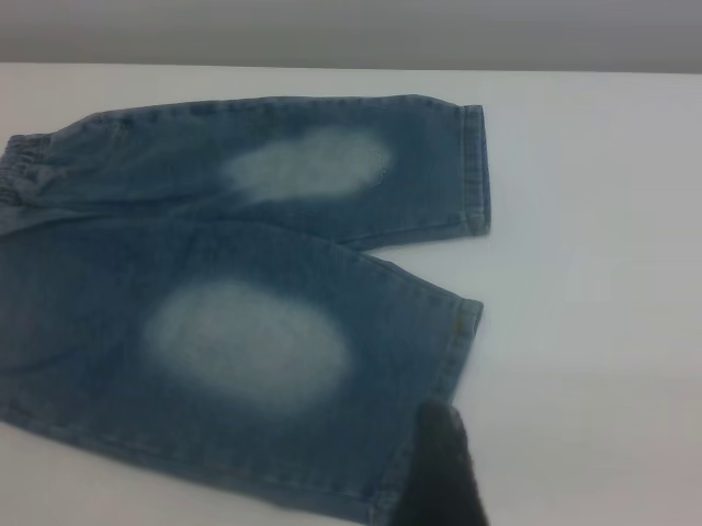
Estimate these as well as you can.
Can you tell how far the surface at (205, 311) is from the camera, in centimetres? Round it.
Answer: roughly 53 cm
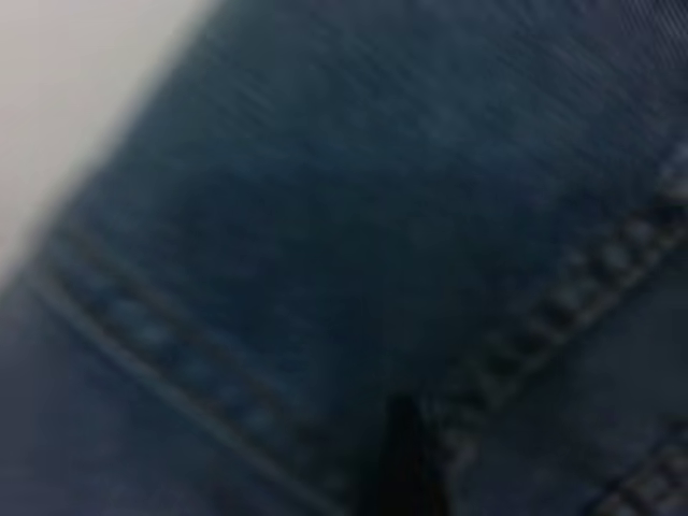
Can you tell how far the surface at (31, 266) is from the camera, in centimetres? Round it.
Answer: roughly 15 cm
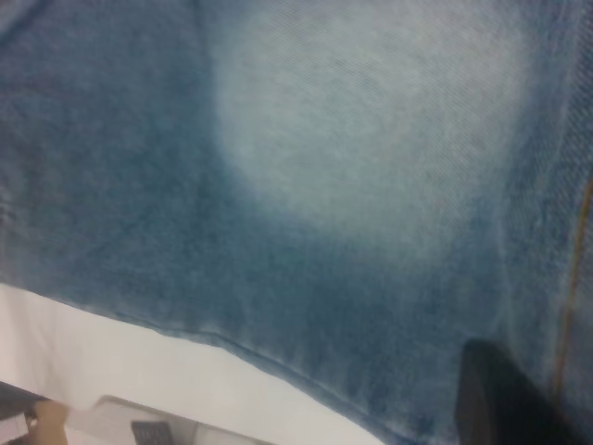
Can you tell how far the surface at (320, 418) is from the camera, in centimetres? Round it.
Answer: roughly 30 cm
